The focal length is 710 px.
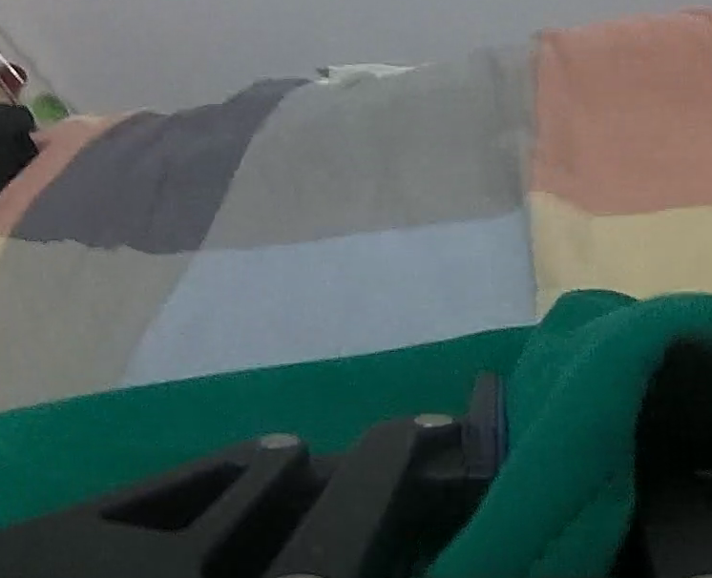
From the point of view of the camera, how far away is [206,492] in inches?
3.40

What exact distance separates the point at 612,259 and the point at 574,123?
104mm

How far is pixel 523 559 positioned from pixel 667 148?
24.1 cm

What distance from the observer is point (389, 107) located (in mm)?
400

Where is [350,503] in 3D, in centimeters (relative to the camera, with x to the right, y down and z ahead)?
(-0.1, 2.4, 7.8)

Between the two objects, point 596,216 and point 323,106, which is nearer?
point 596,216

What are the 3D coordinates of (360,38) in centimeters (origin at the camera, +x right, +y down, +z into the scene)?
(-0.3, -50.9, 139.2)

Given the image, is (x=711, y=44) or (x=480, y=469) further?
(x=711, y=44)

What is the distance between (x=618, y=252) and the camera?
239mm

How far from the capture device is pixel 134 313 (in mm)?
315

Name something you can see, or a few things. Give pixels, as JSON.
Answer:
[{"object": "green garment", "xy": [21, 443]}]

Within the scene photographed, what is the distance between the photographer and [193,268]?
0.332 m

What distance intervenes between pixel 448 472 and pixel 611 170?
0.721 feet

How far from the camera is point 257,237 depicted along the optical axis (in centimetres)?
33.5

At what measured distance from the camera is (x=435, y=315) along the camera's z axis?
0.250 meters

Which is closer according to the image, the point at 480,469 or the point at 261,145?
the point at 480,469

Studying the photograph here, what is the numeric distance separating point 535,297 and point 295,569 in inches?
7.36

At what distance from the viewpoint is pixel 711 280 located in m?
0.211
